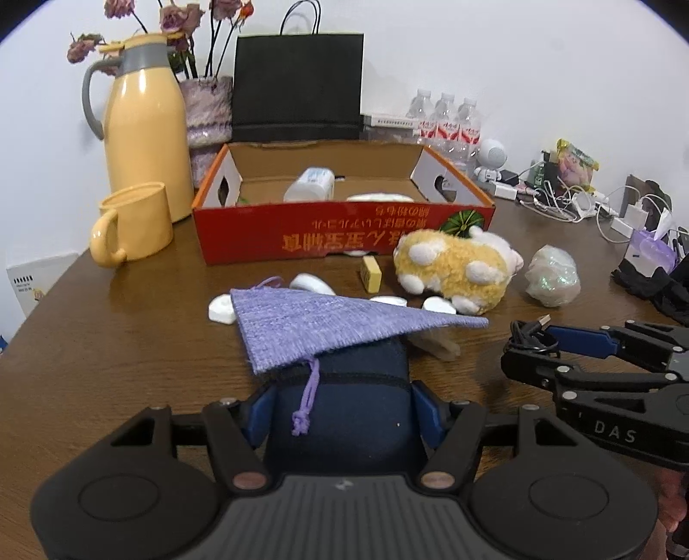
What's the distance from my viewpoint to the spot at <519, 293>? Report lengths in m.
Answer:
0.314 m
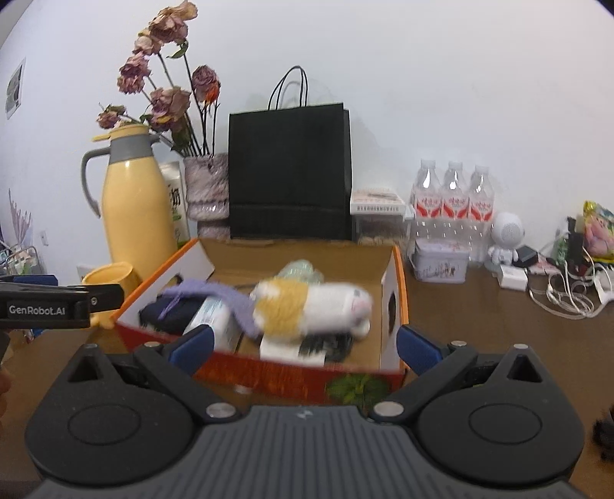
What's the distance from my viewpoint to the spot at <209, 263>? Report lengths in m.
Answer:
0.479 m
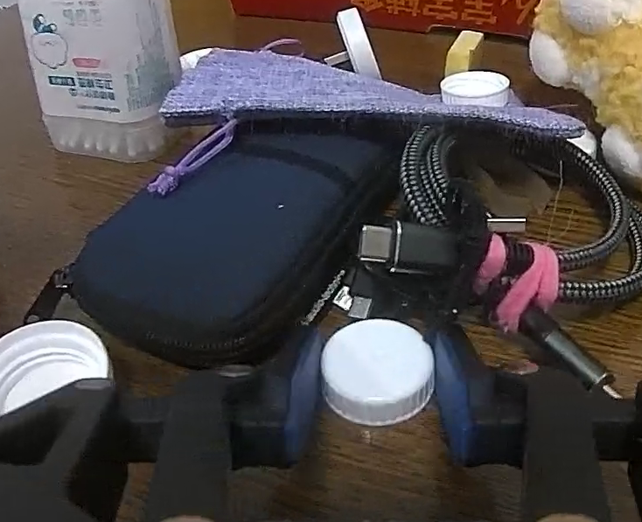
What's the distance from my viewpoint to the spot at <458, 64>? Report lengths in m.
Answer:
0.279 m
